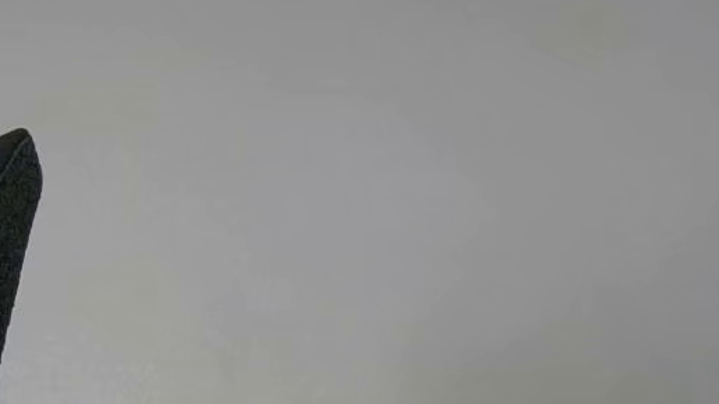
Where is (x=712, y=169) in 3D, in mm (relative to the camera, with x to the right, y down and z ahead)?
(117, -11, 303)

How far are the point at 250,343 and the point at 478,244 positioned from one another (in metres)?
0.077

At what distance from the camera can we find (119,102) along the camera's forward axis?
0.334m

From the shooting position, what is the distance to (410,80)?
0.338 meters

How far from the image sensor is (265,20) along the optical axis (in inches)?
14.43

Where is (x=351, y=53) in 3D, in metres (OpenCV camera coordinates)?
(-0.003, -0.058, 0.350)

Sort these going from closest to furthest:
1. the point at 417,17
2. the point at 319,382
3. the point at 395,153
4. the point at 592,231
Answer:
the point at 319,382
the point at 592,231
the point at 395,153
the point at 417,17

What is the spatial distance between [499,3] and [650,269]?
0.474 ft

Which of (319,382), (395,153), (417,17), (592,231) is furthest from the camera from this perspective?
(417,17)

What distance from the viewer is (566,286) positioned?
269 millimetres

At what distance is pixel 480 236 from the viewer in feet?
0.931

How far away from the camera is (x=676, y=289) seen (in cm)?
26.7

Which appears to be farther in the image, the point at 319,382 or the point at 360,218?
the point at 360,218

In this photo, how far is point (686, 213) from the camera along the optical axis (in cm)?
28.9

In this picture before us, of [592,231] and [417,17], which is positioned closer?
[592,231]

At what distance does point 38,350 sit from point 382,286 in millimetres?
102

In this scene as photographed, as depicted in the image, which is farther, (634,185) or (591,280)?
(634,185)

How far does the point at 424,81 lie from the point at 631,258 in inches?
4.15

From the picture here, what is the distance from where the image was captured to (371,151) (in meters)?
0.312

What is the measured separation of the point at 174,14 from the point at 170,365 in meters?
0.174

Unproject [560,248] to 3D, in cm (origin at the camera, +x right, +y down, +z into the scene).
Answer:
(6.2, 1.4, 27.9)

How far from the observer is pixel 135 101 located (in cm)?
33.5

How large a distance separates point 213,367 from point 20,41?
18.5 centimetres
